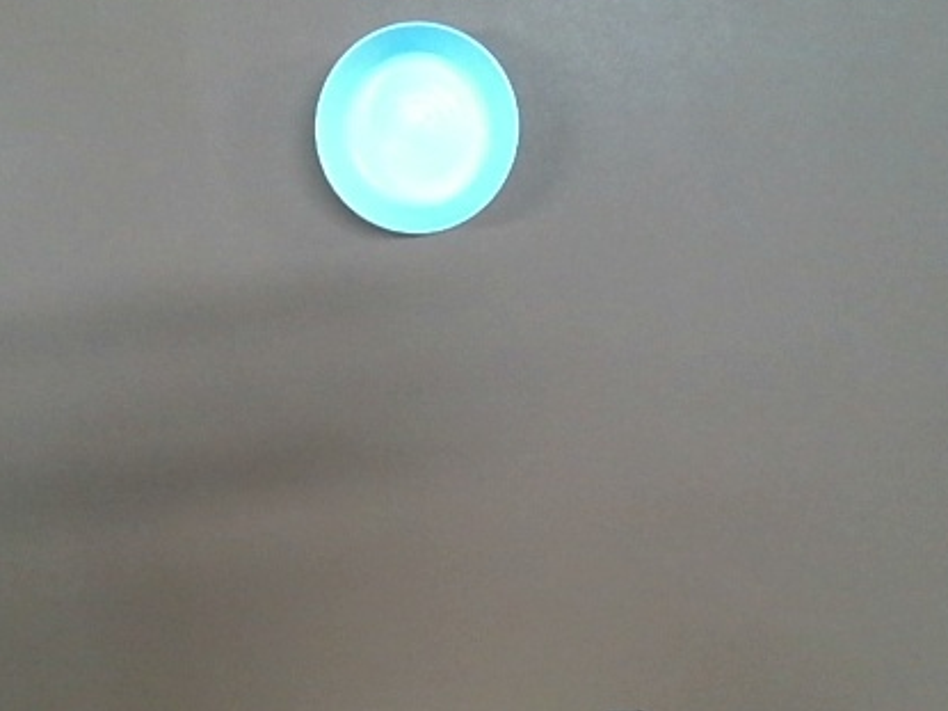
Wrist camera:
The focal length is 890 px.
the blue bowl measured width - 125 millimetres
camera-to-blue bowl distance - 552 millimetres
